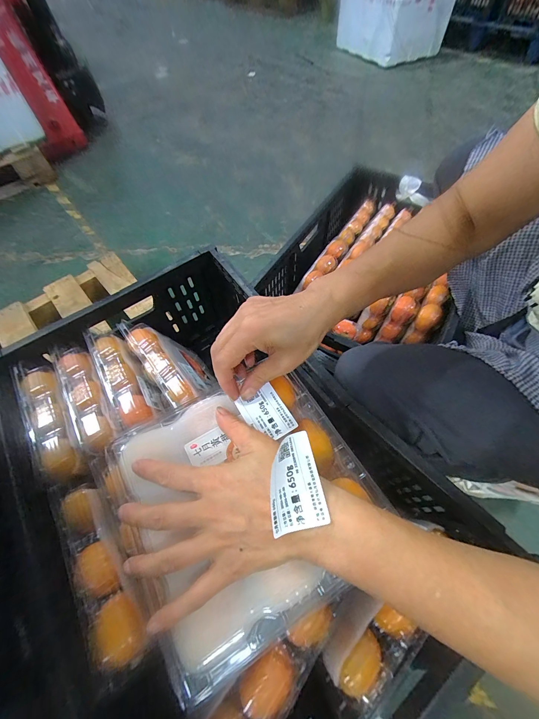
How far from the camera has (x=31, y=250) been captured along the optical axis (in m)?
1.055

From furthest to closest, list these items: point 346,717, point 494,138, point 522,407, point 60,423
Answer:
point 494,138
point 60,423
point 522,407
point 346,717

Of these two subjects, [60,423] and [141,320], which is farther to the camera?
[141,320]

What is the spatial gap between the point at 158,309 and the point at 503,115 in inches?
85.82

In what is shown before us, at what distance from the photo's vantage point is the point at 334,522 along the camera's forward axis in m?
0.183

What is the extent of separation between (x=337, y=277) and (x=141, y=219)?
115.3 cm

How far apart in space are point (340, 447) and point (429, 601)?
126 millimetres

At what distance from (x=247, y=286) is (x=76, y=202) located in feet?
4.077

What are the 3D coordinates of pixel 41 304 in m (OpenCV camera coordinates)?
(-0.630, -0.152, 0.786)

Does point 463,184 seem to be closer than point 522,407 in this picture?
Yes

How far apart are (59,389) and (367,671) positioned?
0.494 metres

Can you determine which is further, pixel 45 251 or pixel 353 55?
pixel 353 55

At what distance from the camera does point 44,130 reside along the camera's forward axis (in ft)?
4.384

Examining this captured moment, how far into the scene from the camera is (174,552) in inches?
7.90

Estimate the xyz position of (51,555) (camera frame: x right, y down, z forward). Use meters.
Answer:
(-0.244, 0.219, 0.318)

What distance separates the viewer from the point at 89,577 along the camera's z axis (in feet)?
0.964

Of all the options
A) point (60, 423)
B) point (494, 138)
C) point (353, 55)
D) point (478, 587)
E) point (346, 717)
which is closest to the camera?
point (478, 587)

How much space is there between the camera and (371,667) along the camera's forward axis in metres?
0.263

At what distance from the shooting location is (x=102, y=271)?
0.840 m

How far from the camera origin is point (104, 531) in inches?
12.68

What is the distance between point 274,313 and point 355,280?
87 mm

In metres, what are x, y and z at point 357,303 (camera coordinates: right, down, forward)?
(0.083, -0.053, 0.269)

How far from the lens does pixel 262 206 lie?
1.147m
